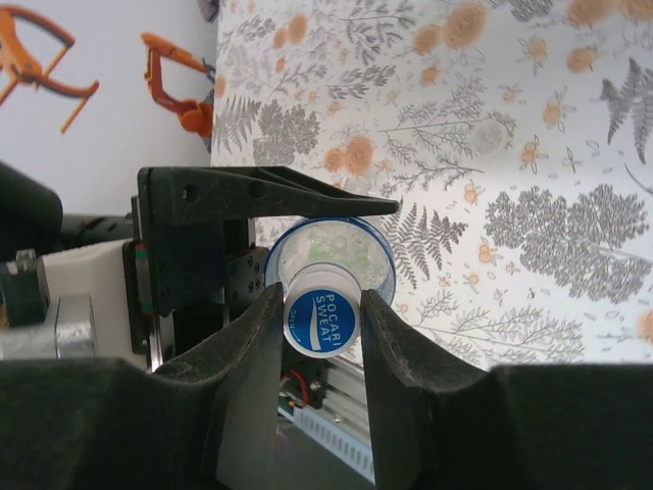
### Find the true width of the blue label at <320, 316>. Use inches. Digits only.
0.7

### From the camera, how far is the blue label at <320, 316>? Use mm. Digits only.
127

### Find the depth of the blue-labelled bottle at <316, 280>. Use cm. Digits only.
13.1

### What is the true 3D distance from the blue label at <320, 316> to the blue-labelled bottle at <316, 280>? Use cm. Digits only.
1.2

